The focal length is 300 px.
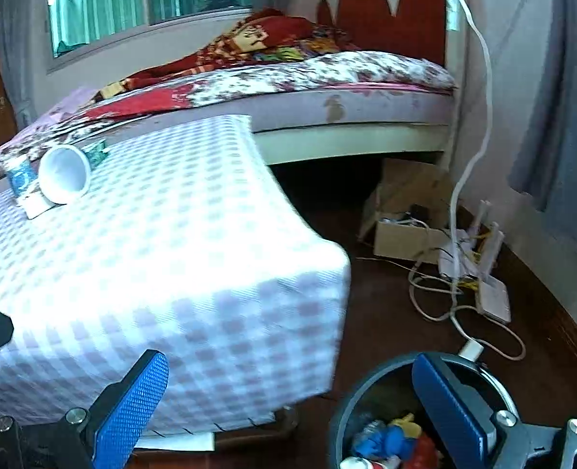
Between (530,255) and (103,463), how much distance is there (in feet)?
3.146

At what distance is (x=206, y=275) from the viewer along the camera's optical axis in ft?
0.618

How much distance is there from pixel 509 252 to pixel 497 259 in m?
0.046

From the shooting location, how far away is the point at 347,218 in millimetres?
1023

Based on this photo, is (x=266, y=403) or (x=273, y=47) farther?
(x=273, y=47)

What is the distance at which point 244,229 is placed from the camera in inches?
8.68

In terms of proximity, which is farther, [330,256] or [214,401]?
[214,401]

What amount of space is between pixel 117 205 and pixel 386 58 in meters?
0.809

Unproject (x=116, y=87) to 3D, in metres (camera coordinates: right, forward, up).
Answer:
(-0.852, 1.180, 0.763)

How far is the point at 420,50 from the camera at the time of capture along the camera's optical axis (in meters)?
0.855

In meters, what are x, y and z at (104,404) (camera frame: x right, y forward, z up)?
(-0.056, 0.065, -0.049)

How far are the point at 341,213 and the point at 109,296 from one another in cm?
93.5

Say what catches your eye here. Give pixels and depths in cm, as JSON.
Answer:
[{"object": "bed", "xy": [334, 80], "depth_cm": 70.8}, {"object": "bin", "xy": [336, 423], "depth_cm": 26.6}]

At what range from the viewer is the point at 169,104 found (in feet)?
2.064

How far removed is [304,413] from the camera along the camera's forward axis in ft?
1.600

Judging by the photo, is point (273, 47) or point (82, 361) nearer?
point (82, 361)

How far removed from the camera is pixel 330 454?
0.238m

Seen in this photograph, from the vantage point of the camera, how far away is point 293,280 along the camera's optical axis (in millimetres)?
196
